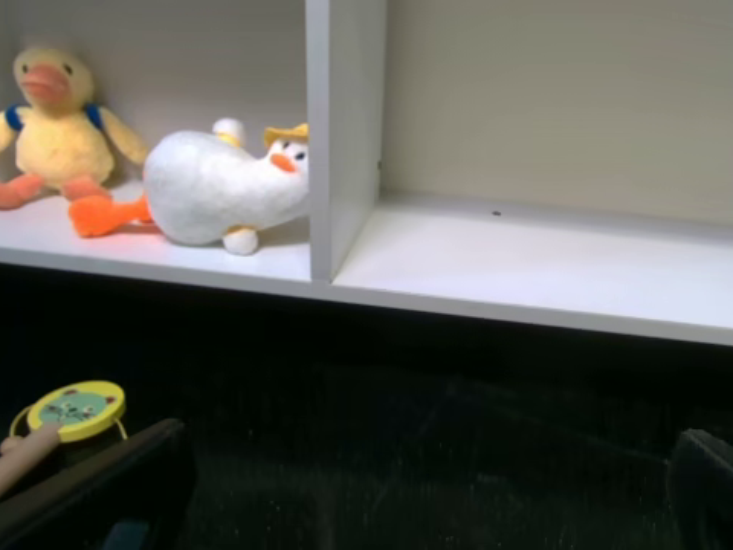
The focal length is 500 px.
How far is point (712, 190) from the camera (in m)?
0.47
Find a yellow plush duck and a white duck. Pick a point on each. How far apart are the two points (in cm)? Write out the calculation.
Yellow plush duck: at (60, 127), depth ≈ 38.0 cm
White duck: at (223, 193), depth ≈ 30.8 cm
Offset in the image plane ≈ 17.0 cm
Depth offset = 38.0 − 30.8 = 7.2 cm
Total distance = √(offset in the image plane² + depth offset²) = √(17.0² + 7.2²) = 18.5 cm
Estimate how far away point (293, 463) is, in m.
0.29
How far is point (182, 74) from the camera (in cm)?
43.3
